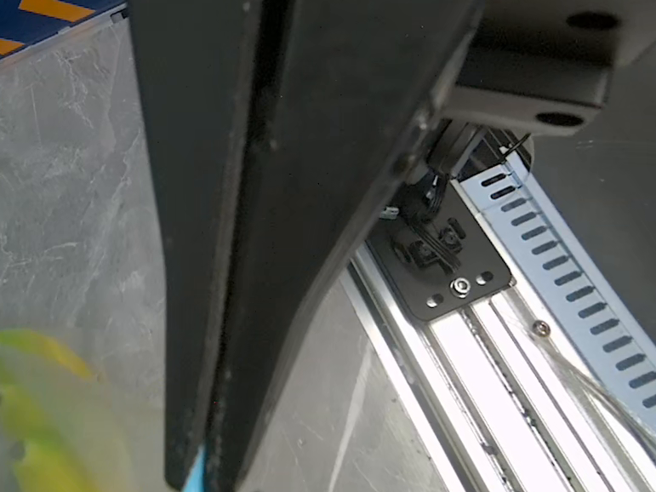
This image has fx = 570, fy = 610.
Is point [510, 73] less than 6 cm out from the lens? no
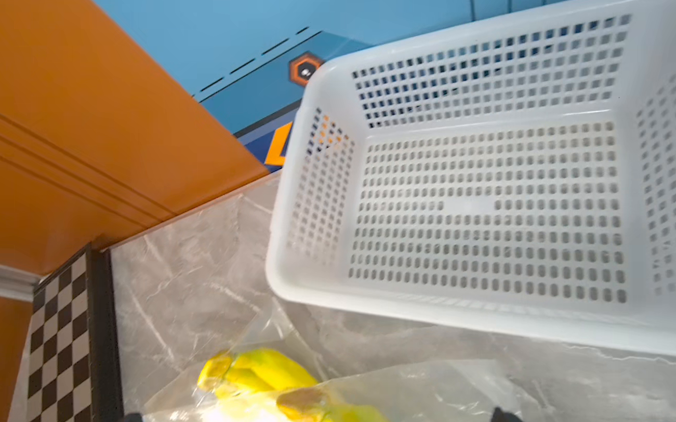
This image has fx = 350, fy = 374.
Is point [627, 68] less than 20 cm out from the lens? no
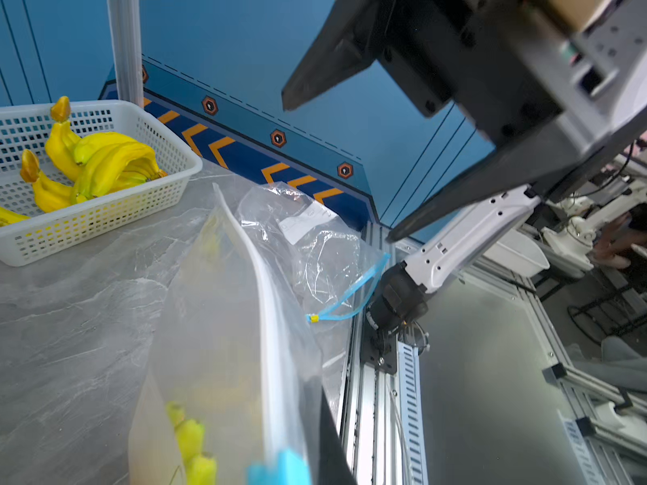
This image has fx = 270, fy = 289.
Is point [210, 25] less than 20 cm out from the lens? no
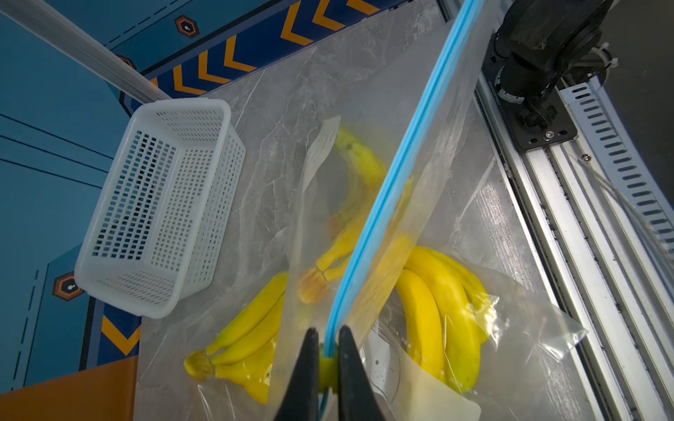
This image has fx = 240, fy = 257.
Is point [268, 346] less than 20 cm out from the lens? no
